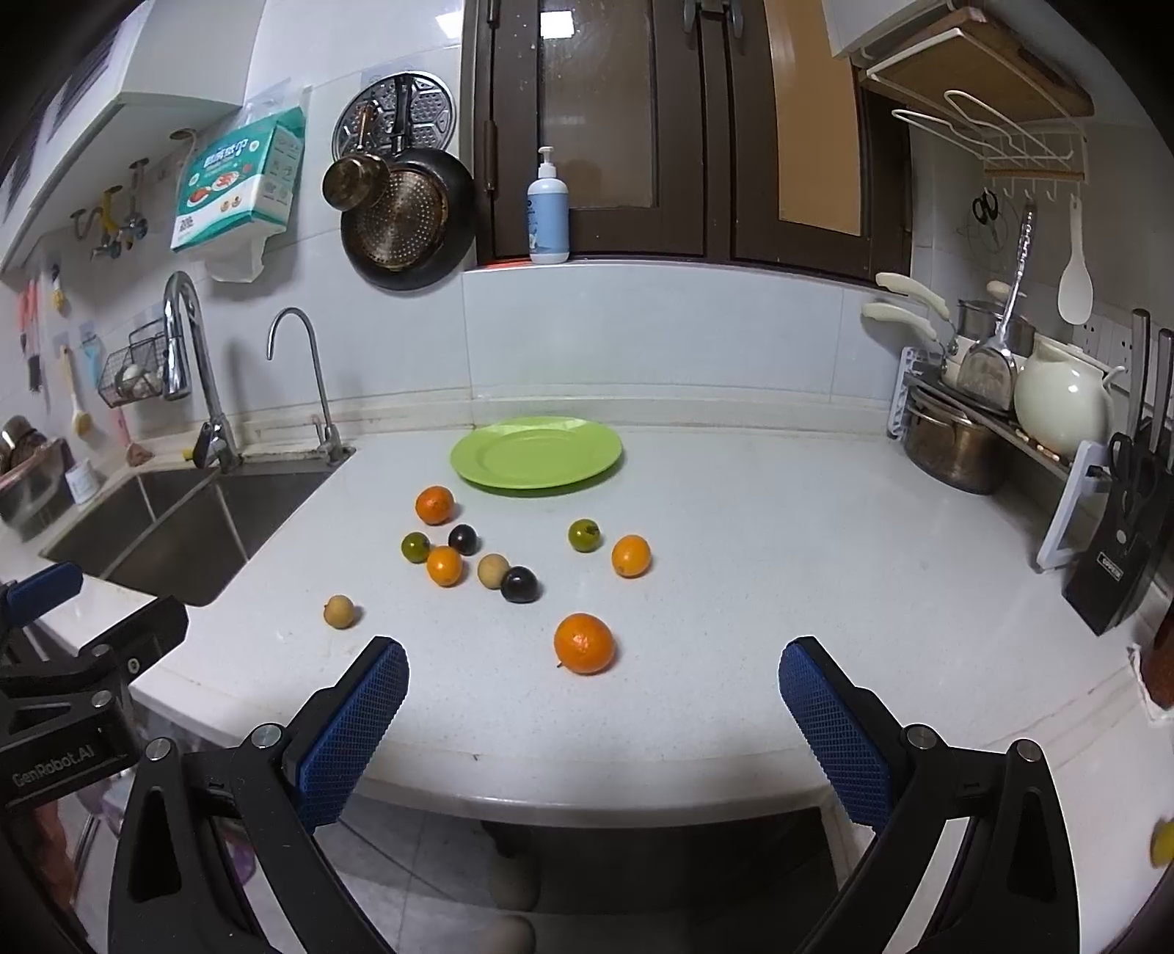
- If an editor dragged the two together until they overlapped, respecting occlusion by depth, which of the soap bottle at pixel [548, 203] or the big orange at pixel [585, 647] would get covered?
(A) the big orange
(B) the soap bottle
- B
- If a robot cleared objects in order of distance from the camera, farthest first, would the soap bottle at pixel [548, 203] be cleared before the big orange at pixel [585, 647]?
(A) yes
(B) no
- A
